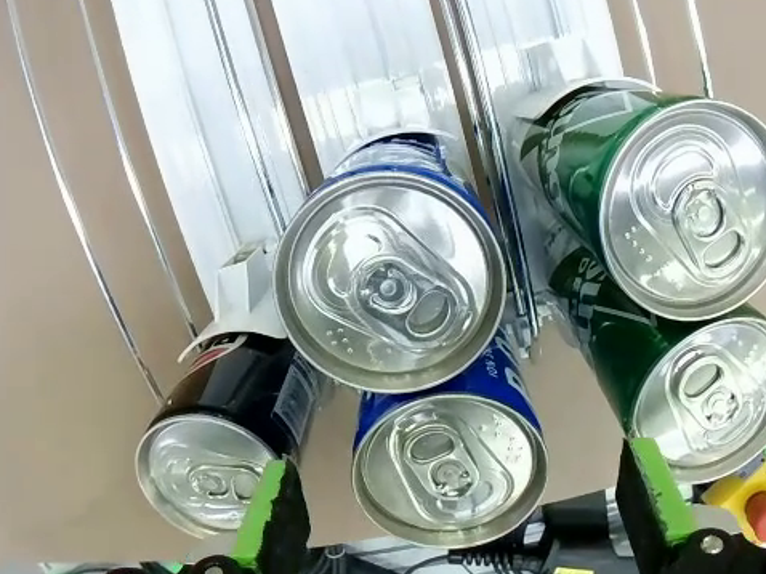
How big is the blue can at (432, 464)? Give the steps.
Physical size ≈ 5.2 cm
Edges: (358, 498), (535, 418)
Size in the image = √((535 - 358)² + (498 - 418)²) = 194 px
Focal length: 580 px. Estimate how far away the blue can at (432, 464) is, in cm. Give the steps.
Depth = focal length × physical size / size in the image = 580 × 5.2 / 194 = 15.5 cm
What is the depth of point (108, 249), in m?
0.268
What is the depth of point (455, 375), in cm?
14.4
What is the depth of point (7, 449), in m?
0.321
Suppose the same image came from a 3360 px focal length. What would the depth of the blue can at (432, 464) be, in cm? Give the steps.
Depth = focal length × physical size / size in the image = 3360 × 5.2 / 194 = 90.1 cm
